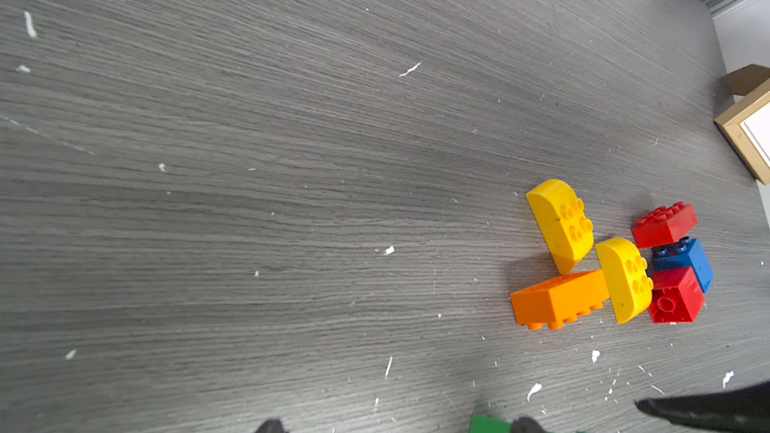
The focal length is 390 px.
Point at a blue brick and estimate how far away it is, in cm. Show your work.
Position in the image: (685, 254)
Opposite edges: (659, 246), (712, 271)
Size in pixels = √((712 − 659)² + (271 − 246)²) = 59 px
Actual size ≈ 5.2 cm
Distance = focal length × actual size / size in pixels = 390 × 5.2 / 59 = 34.4 cm
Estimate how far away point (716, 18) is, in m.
0.735
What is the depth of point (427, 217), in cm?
23.6
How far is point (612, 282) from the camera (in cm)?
31.7
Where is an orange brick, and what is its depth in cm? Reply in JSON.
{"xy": [553, 302], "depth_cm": 23.2}
